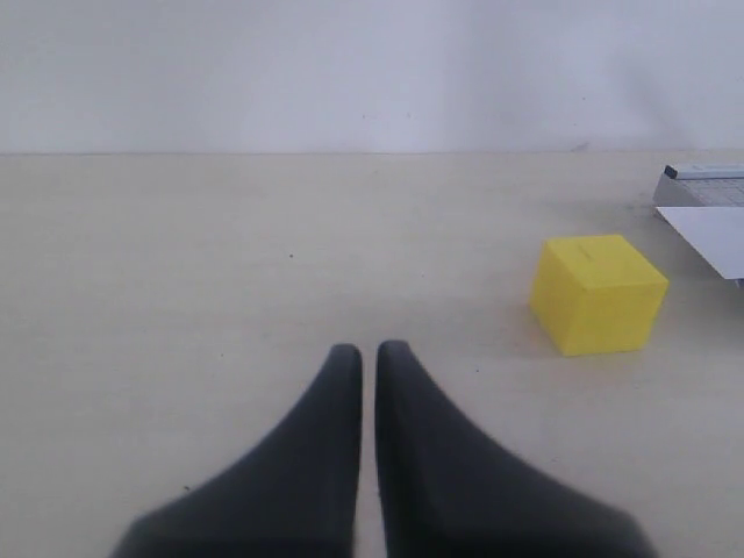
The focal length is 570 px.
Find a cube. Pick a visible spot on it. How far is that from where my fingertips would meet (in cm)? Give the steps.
Where the fingertips would meet: at (377, 405), depth ~ 12.0 cm
Cube: at (598, 293), depth ~ 36.5 cm
Ahead = object depth - fingertip depth = 36.5 - 12.0 = 24.5 cm
Right of the fingertips ~ 14.3 cm
Down from the fingertips ~ -0.6 cm
Distance = sqrt(ahead**2 + right**2 + down**2) = sqrt(24.5**2 + 14.3**2 + (-0.6)**2) = 28.4 cm
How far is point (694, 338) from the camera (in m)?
0.417
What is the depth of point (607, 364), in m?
0.390
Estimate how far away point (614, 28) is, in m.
0.629
